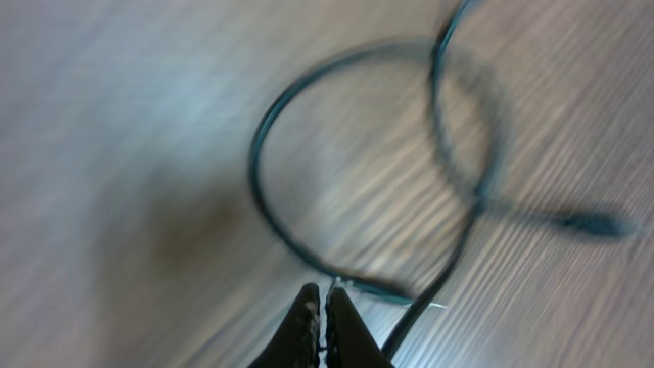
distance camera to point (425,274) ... 0.153 metres
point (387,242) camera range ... 0.148 metres
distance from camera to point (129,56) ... 0.118 metres
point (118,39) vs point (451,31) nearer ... point (118,39)
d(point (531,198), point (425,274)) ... 0.072 metres
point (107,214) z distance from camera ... 0.117 metres
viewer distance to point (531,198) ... 0.171 metres
